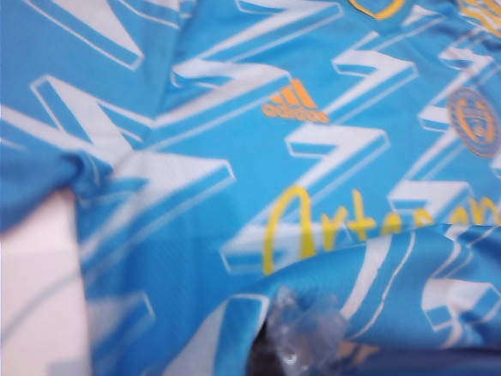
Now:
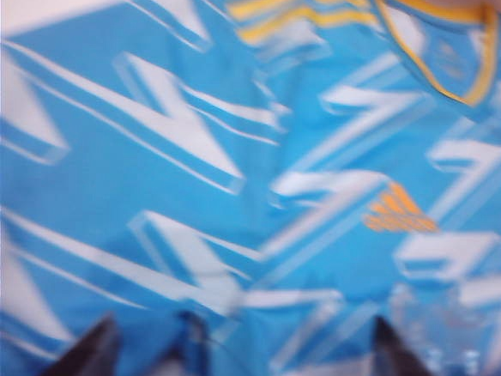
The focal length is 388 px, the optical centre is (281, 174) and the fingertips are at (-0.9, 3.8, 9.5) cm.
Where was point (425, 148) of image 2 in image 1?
[331, 54]
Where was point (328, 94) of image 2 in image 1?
out of view
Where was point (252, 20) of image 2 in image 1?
out of view
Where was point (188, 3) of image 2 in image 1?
out of view
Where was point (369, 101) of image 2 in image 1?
[281, 5]
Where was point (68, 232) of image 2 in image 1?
out of view
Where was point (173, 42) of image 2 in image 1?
out of view
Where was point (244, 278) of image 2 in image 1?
[136, 140]
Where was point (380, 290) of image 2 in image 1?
[267, 164]
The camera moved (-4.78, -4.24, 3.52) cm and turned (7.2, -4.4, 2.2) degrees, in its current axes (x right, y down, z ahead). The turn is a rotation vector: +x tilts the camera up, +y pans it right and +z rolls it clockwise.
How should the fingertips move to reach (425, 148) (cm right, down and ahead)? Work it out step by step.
In image 1: (331, 54)
Lens distortion: small
Corrected for the turn = (331, 54) rotated by (-7.2, 4.4, -2.2) degrees = (356, 102)
Parallax in x = 356 - 425 = -69 px
Pixels from centre = 356 - 281 = 75 px
Depth = (focal length * move right - pixels from centre * move ahead) / parallax = (388 * (-4.78) - 75 * 3.52) / (-69) = (-1854.64 - 264) / (-69) = -2118.64 / (-69) = 30.7 cm
Right of the camera = (x - centre x) * depth / focal length = (425 - 281) * 30.7 / 388 = 11.4 cm
Down from the camera = (y - centre y) * depth / focal length = (148 - 174) * 30.7 / 388 = -2.1 cm
From the fingertips = (right, down, depth) - fingertips = (11.4, -2.1, 30.7) - (-0.9, 3.8, 9.5) = (12.3, -5.9, 21.2) cm
Is that point where the fingertips would close? no
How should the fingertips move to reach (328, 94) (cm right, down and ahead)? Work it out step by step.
In image 1: out of view, so can't triangulate
Depth ~ 28.7 cm
Right of the camera = (x - centre x) * depth / focal length = (328 - 281) * 28.7 / 388 = 3.5 cm
Down from the camera = (y - centre y) * depth / focal length = (94 - 174) * 28.7 / 388 = -5.9 cm
From the fingertips = (right, down, depth) - fingertips = (3.5, -5.9, 28.7) - (-0.9, 3.8, 9.5) = (4.4, -9.7, 19.2) cm
Is that point where the fingertips would close? no
